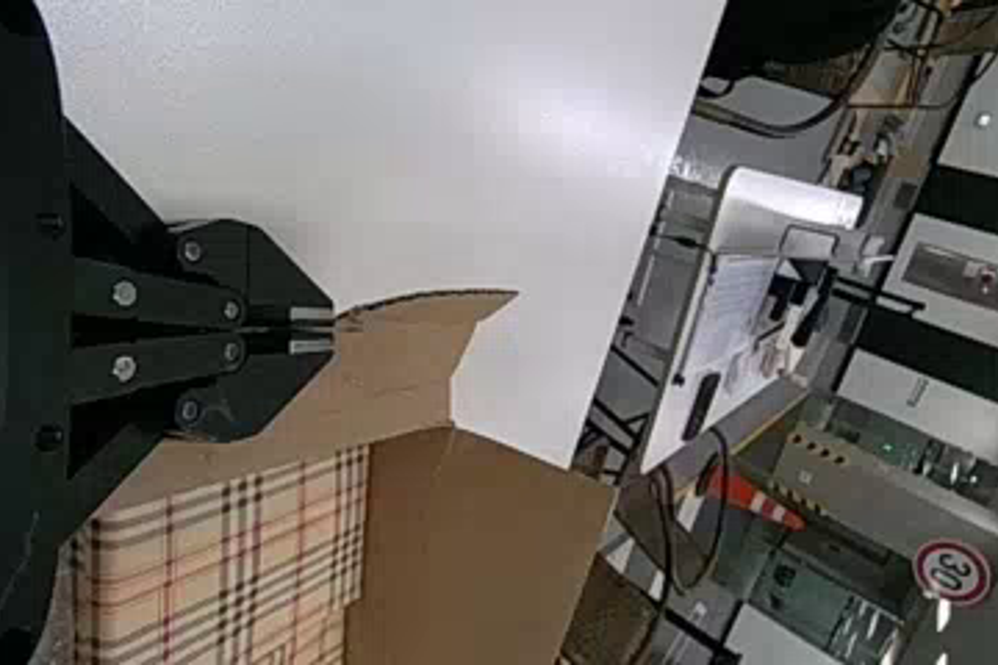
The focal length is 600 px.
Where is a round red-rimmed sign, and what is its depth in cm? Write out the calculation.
Position in the image: (952, 569)
Edge pixels: (943, 596), (964, 547)
Size in pixels = sqrt((964 - 943)^2 + (596 - 547)^2) = 53 px
Actual size ≈ 37.8 cm
Depth = focal length * actual size / size in pixels = 600 * 37.8 / 53 = 427.9 cm
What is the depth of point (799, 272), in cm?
131.5
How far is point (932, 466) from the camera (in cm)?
867.7
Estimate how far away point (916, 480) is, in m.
7.365
